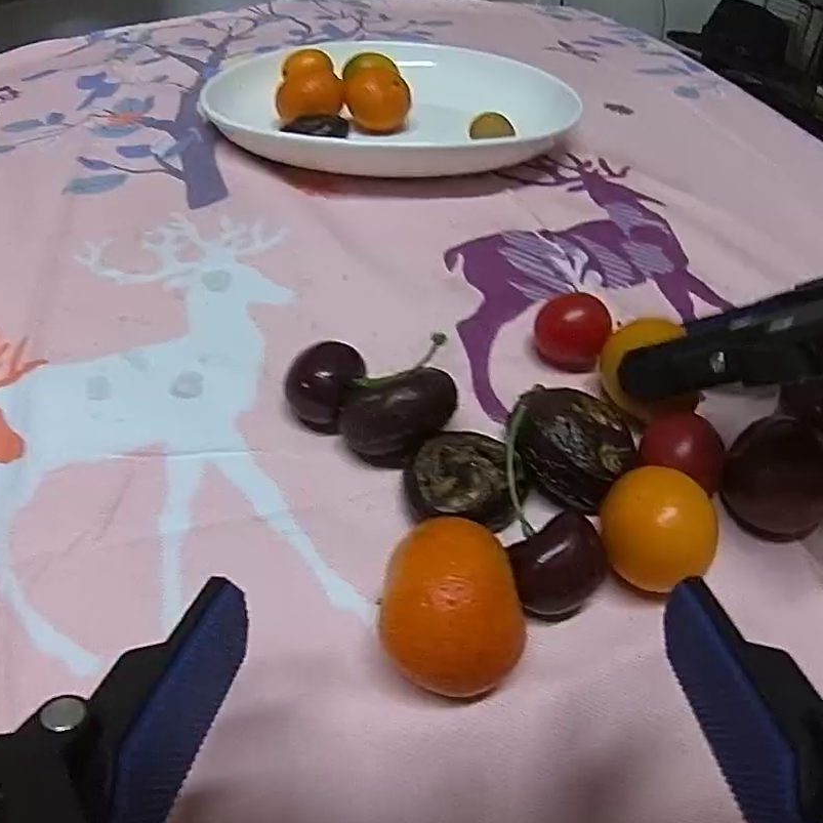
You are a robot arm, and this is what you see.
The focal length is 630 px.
Determine the physical width of the mandarin. Answer in metres.
0.033
